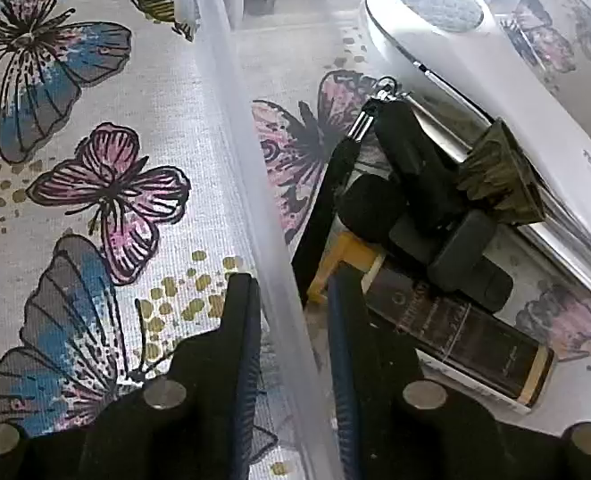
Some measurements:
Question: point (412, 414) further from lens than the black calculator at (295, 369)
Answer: I can't find the black calculator in this picture.

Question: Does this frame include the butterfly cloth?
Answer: yes

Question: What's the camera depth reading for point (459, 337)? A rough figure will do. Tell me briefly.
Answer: Point (459, 337) lies at roughly 15 cm from the camera.

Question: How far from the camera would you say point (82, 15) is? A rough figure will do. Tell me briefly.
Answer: From the viewpoint of this photo, point (82, 15) is 19 cm away.

